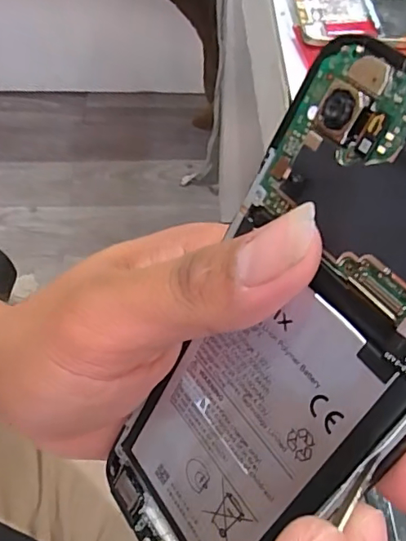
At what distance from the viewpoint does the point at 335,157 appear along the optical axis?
11.6cm

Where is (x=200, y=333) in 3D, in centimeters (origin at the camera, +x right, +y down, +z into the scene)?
(0.0, 1.7, 12.7)

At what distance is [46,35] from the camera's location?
145.7 cm

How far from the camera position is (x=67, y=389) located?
5.38 inches

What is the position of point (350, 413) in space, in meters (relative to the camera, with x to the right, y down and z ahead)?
(0.034, 0.033, 0.108)

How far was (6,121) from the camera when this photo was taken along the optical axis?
1554 mm

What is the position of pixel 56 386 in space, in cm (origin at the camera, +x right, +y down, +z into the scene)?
(-3.9, 3.2, 13.7)

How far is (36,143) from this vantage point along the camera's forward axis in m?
1.505

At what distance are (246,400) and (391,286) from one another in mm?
51

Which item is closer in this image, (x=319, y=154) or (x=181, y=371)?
(x=319, y=154)

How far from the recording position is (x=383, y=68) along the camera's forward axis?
0.355 ft

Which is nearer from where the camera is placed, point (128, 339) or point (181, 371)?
point (128, 339)

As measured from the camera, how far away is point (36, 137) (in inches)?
59.67

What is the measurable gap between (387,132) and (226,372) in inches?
2.87

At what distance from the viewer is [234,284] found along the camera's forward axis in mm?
116

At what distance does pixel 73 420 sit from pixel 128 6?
143.7 cm

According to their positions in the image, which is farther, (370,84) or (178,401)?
(178,401)

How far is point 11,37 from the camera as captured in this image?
145.5 cm
